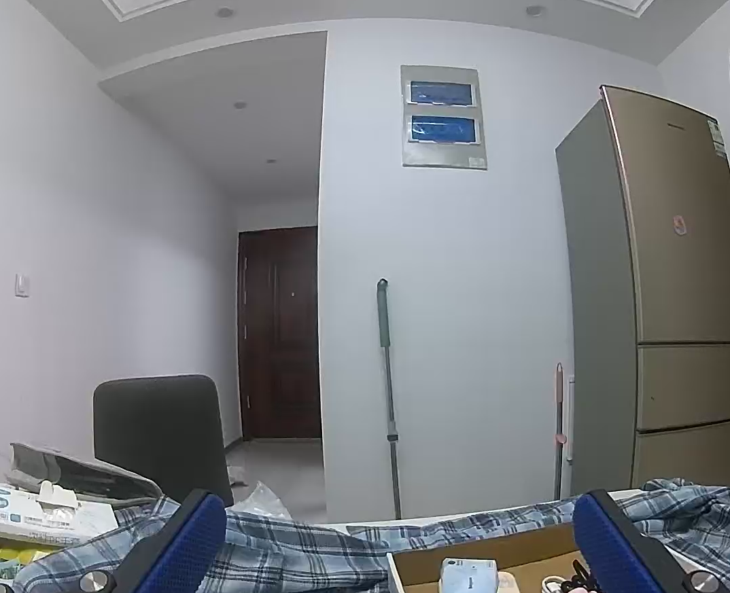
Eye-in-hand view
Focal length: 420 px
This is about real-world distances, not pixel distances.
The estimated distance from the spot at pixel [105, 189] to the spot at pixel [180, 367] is 1.469 m.
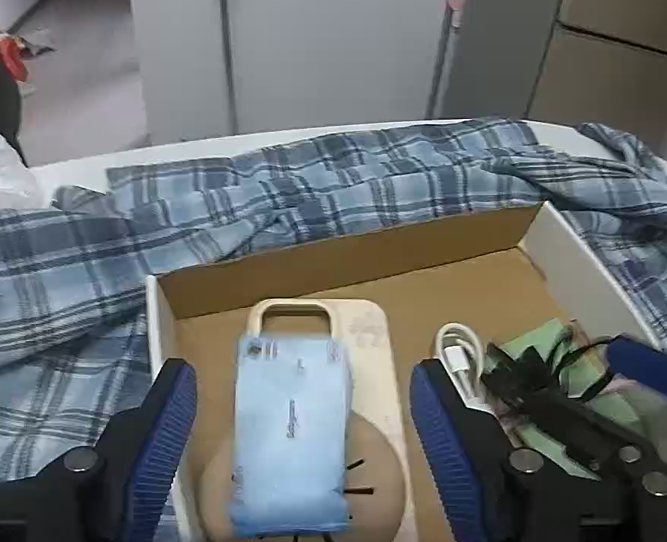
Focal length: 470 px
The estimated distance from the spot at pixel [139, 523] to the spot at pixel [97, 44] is 2.836 m.
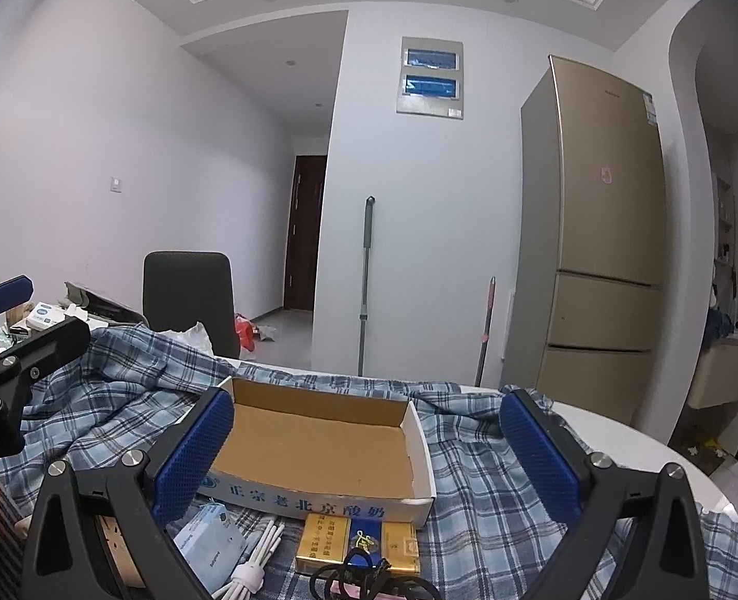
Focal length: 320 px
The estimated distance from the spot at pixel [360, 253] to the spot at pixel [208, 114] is 1.954 m.
